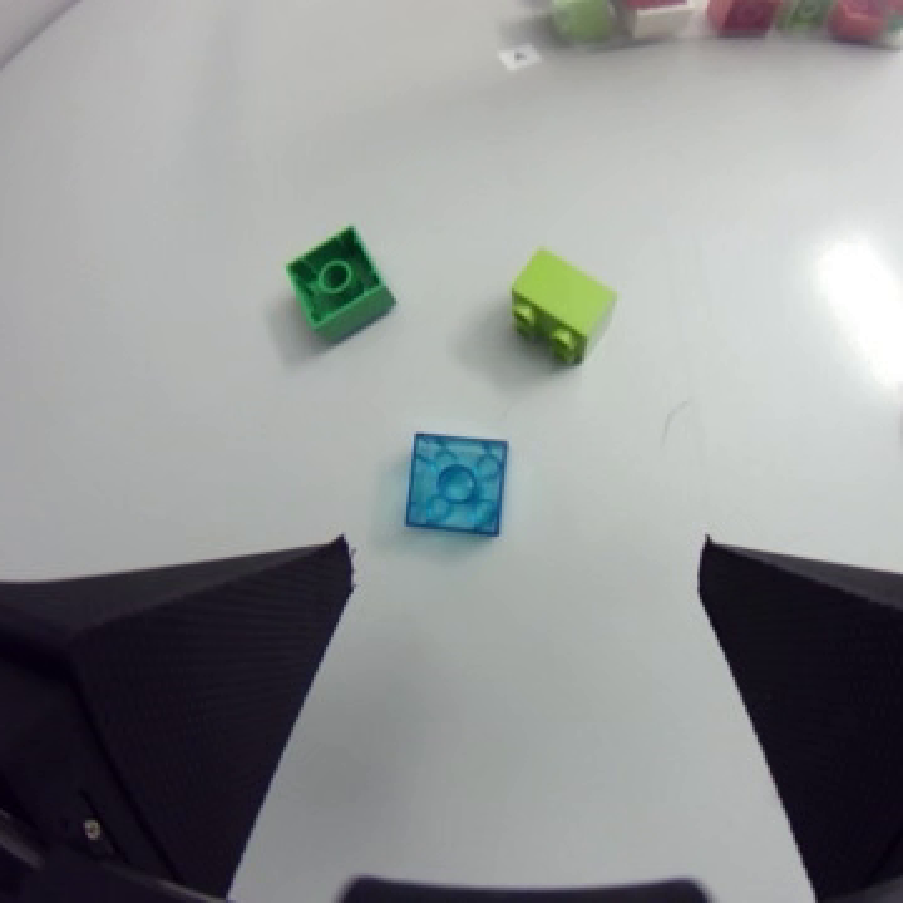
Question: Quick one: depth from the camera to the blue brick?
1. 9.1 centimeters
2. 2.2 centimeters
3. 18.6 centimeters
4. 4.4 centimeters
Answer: 3. 18.6 centimeters

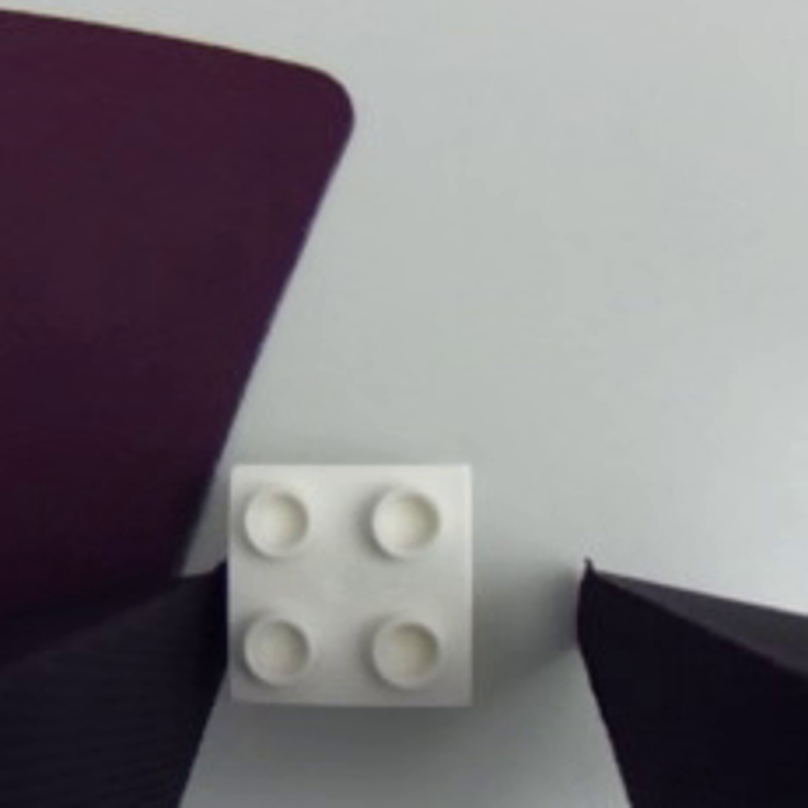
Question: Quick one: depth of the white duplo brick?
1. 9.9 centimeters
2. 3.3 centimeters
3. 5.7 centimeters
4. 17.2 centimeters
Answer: 1. 9.9 centimeters

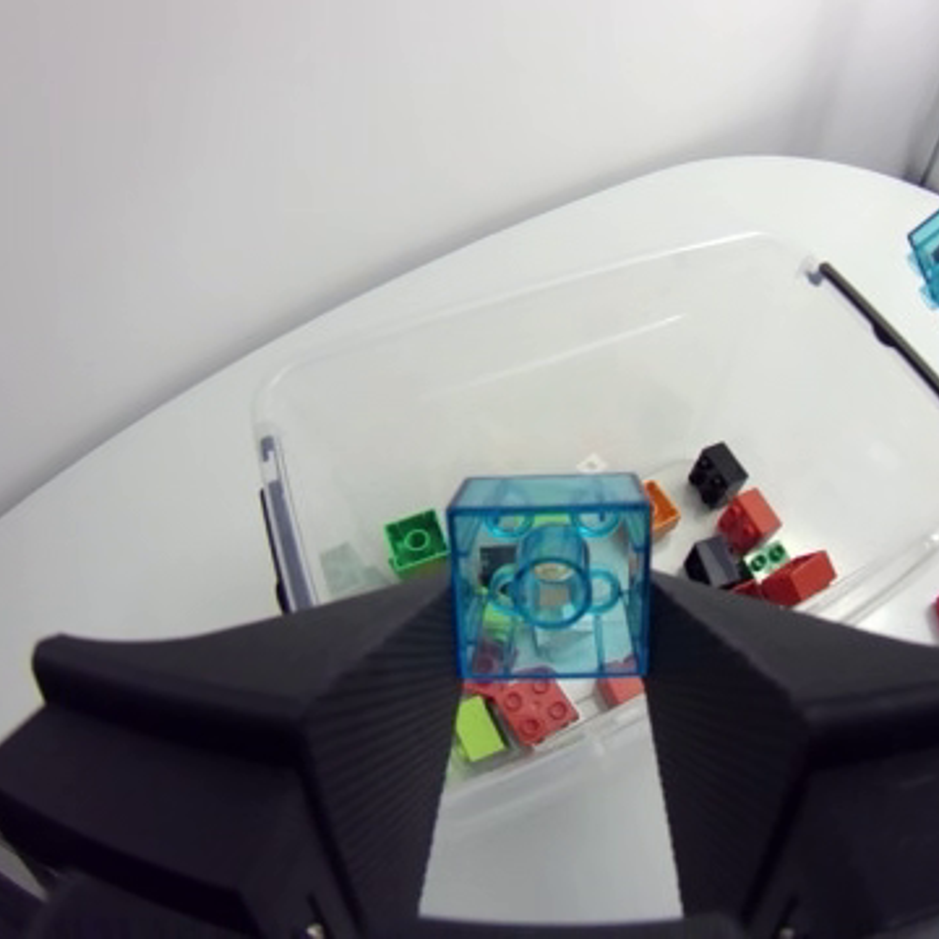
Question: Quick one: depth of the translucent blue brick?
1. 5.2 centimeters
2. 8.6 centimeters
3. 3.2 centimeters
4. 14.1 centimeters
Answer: 2. 8.6 centimeters

